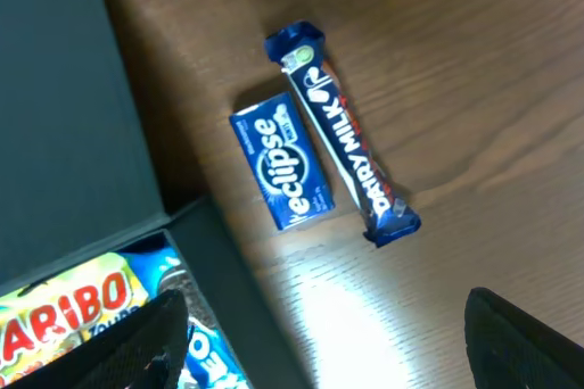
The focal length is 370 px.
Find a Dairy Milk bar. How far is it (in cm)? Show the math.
Location: (345, 139)
Edges: (286, 27), (399, 237)
Apparent size = √((399 - 286)² + (237 - 27)²) = 238 px
Physical size ≈ 14.4 cm
Distance from the camera = focal length × physical size / apparent size = 370 × 14.4 / 238 = 22.4 cm
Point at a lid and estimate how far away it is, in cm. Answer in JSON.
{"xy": [41, 105], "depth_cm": 19.0}
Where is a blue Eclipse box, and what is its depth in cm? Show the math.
Location: (284, 170)
Edges: (258, 103), (309, 217)
Apparent size = √((309 - 258)² + (217 - 103)²) = 125 px
Physical size ≈ 7.5 cm
Distance from the camera = focal length × physical size / apparent size = 370 × 7.5 / 125 = 22.2 cm
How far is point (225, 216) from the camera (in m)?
0.248
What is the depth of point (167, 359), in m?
0.086
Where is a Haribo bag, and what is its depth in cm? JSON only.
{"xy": [47, 309], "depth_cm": 23.4}
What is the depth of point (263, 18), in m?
0.230
